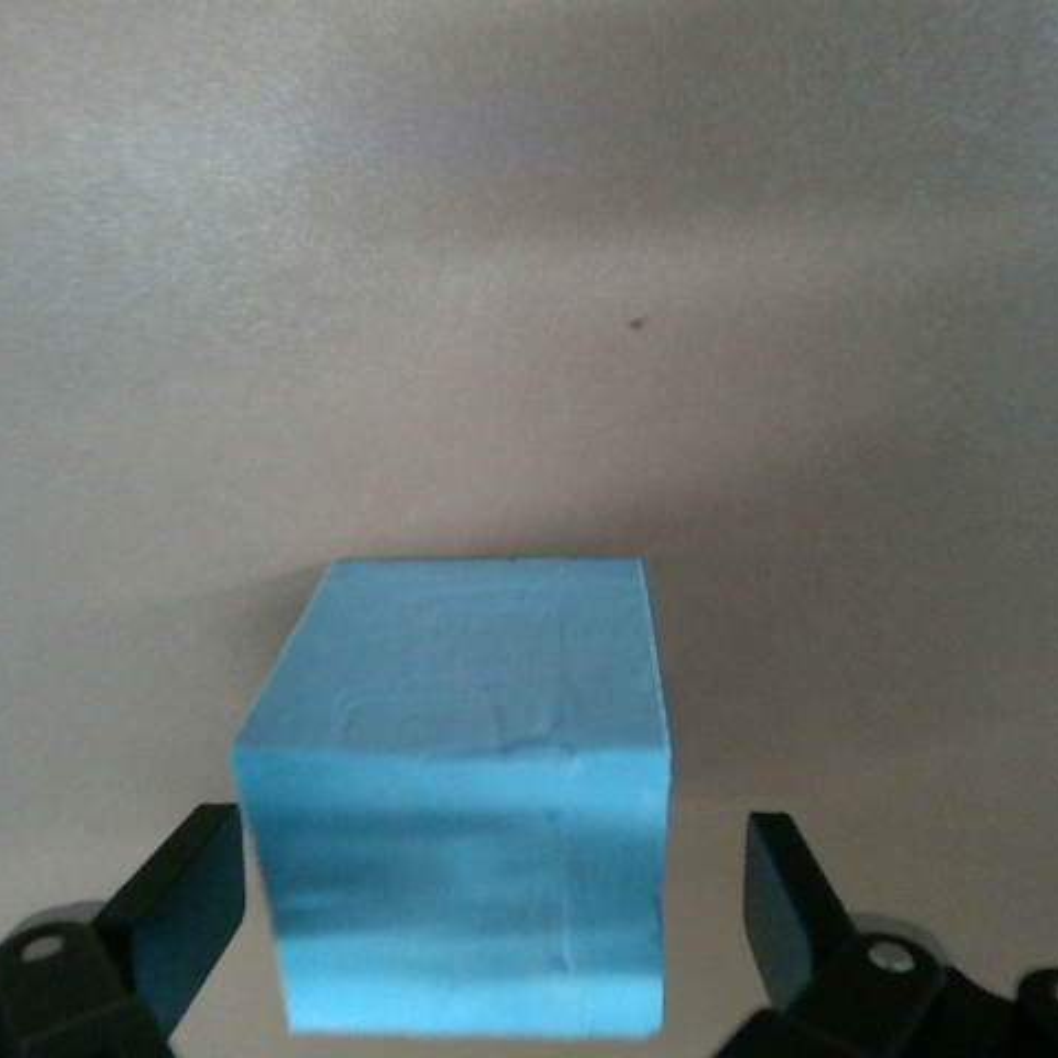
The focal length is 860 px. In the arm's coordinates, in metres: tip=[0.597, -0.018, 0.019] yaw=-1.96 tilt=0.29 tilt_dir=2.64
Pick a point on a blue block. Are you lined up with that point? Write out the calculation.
Blue block: pixel (466, 805)
Where the gripper would land: (495, 861)
Offset right in the picture ≈ 0.001 m
Offset up in the picture ≈ 0.040 m
Picture right, in the arm's axes = (cos(yaw), sin(yaw)) = (cos(-1.96), sin(-1.96)) = (-0.379, -0.925)
Picture up, in the arm's axes = (-sin(yaw), cos(yaw)) = (0.925, -0.379)
Move = offset right × picture right + offset up × picture up = 0.001 × (-0.379, -0.925) + 0.040 × (0.925, -0.379) = (0.037, -0.016) m
Goal = tip + move = (0.597, -0.018) + (0.037, -0.016) = (0.634, -0.034) m
Distance to move = √(0.037² + (-0.016)²) = 0.040 m
Lined up (within 0.02 m)? 0.040 ≥ 0.02, so no
